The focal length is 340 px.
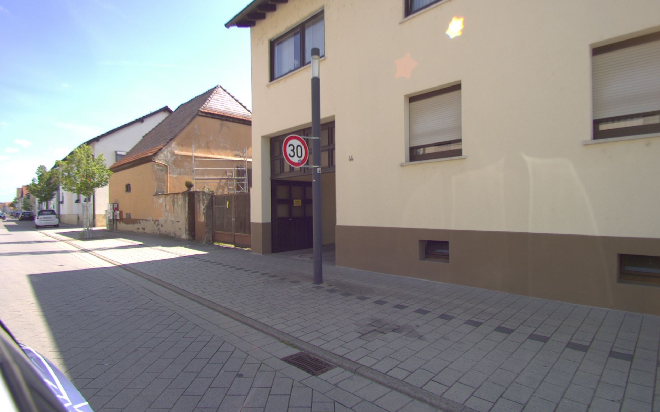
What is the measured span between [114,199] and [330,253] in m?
20.3

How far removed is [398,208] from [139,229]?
18.1 m

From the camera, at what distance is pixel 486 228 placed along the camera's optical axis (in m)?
5.74

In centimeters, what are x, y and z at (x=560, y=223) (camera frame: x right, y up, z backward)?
(347, -27, -504)

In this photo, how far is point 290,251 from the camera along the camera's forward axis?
10.9 meters

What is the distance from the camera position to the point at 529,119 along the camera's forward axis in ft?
17.4

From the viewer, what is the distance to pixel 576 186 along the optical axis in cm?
488

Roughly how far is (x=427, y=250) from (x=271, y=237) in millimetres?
5601

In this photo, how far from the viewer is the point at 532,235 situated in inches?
207

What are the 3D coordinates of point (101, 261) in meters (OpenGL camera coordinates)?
(-6.44, -1.59, -9.89)

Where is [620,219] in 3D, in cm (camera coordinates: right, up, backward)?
(393, -19, -455)

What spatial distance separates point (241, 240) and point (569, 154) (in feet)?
32.9

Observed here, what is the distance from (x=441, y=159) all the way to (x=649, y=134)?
2.79 m

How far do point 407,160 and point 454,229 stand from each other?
1596mm

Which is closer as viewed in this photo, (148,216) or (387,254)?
(387,254)

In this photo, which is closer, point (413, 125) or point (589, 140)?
point (589, 140)

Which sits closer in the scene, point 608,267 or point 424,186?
point 608,267

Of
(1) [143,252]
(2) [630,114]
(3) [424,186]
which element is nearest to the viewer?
(2) [630,114]

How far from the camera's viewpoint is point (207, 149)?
20.2m

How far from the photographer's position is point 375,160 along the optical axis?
7402mm

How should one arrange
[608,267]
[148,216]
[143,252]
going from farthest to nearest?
[148,216]
[143,252]
[608,267]

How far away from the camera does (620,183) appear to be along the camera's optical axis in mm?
4546

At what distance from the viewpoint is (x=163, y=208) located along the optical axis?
677 inches
